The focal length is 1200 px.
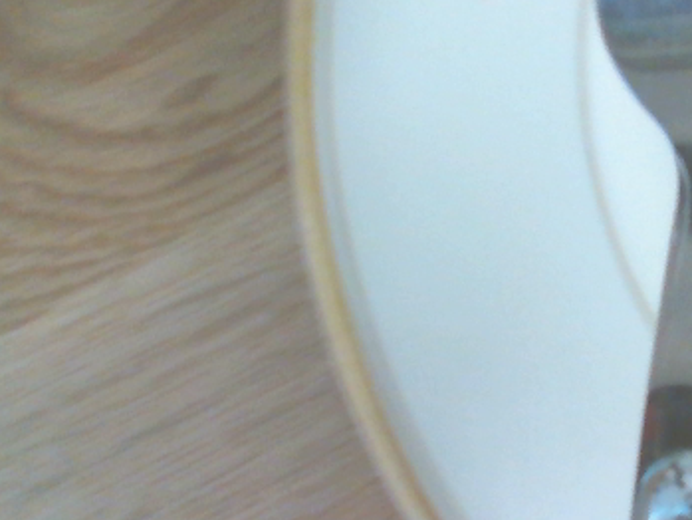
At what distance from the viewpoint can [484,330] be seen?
0.174 m

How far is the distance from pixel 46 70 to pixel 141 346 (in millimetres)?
49

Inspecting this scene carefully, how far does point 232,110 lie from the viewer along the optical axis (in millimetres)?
202

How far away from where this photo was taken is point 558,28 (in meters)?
0.177

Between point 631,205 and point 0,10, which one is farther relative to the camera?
point 0,10

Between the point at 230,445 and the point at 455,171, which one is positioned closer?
the point at 455,171

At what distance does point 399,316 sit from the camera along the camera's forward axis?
0.175m

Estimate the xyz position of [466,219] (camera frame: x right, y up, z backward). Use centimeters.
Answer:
(1.8, 0.6, -17.5)

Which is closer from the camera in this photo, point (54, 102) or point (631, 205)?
point (631, 205)

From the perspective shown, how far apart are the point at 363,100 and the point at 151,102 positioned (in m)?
0.045

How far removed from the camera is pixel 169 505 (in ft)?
0.672

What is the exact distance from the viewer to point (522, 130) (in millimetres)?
176

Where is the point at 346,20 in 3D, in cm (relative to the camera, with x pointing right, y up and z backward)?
(0.0, 3.5, -17.6)

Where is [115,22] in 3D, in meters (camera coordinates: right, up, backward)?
(-0.038, 0.040, -0.204)

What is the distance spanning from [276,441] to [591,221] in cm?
6.5

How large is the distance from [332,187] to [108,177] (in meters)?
0.048

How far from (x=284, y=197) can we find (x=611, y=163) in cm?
5.5

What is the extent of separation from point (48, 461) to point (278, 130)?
6.8 centimetres

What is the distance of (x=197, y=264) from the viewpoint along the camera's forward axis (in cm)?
20.3

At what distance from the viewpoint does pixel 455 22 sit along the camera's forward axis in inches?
6.91

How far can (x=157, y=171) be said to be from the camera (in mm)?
204
